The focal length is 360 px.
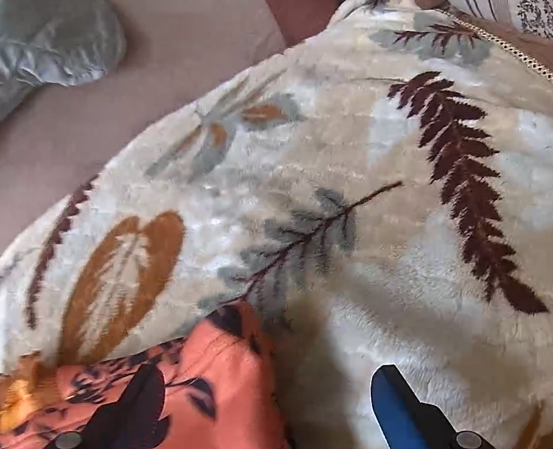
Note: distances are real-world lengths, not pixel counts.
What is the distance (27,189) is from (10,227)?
7.4 cm

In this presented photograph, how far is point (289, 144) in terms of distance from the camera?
0.924ft

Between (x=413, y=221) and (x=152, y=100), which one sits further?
(x=152, y=100)

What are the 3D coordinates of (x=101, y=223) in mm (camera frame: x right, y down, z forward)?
(-173, -5, 327)

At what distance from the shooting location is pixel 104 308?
0.853ft

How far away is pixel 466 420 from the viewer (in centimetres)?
11.5

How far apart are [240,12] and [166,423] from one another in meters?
0.43

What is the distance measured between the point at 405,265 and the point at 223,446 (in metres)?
0.13

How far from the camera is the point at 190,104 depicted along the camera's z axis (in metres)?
0.41

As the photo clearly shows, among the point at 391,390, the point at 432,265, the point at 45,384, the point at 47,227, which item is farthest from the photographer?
the point at 47,227

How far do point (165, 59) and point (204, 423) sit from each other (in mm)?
388

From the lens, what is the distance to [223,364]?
161 millimetres

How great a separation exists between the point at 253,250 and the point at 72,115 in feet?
1.05

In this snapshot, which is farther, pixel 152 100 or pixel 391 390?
pixel 152 100

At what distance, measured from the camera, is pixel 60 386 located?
0.684 ft

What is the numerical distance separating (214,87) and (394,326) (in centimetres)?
36.6

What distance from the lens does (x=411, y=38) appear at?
0.32 meters

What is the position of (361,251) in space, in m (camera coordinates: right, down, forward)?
(0.049, 0.015, 0.203)

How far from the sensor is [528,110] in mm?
214

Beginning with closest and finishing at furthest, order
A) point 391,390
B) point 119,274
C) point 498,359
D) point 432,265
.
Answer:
point 391,390, point 498,359, point 432,265, point 119,274

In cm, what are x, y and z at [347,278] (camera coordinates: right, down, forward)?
(3.9, 2.9, 19.2)

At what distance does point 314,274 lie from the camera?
0.653 ft
